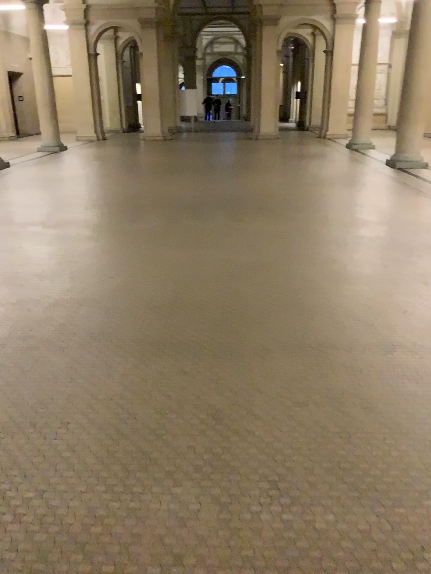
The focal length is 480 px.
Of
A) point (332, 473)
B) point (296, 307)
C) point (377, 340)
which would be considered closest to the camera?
point (332, 473)

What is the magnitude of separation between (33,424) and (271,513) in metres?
1.22

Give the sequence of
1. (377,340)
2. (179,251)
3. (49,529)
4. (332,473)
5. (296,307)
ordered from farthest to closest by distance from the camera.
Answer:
(179,251) > (296,307) > (377,340) > (332,473) > (49,529)

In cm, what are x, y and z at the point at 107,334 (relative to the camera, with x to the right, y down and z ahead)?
(-72, 36, 322)

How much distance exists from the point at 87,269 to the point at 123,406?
223 centimetres

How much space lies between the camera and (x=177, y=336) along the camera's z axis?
3199mm

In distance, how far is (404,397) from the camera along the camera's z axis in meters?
2.51

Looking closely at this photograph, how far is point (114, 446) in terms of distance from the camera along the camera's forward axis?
2164 millimetres

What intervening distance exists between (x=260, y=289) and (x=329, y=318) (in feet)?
2.33

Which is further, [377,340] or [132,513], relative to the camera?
[377,340]

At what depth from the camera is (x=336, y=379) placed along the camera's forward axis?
2.67 m

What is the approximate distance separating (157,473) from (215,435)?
0.34 metres

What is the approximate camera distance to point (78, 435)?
7.34 ft

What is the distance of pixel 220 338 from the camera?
10.4 feet

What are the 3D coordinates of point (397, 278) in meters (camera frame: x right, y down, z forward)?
(1.60, -0.02, 4.18)

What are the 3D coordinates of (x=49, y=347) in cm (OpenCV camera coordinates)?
(-106, 43, 305)

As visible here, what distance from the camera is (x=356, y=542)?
1.68 metres

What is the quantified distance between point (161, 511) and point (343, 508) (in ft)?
2.29

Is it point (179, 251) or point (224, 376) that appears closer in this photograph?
point (224, 376)

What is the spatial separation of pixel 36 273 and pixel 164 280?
3.91 ft

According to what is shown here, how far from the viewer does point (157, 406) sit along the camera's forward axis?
8.05 feet

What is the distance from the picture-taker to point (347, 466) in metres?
2.04
